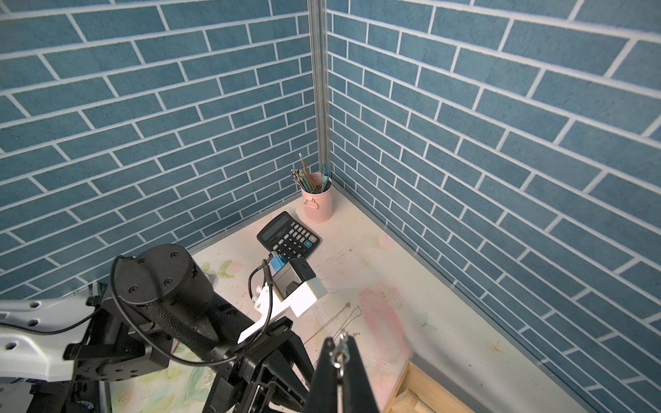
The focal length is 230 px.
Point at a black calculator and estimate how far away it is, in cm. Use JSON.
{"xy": [285, 237], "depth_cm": 67.1}
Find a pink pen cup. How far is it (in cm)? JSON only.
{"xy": [317, 202], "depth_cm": 67.3}
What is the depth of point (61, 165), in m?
0.443
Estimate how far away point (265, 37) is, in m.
0.534
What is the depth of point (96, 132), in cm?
44.7
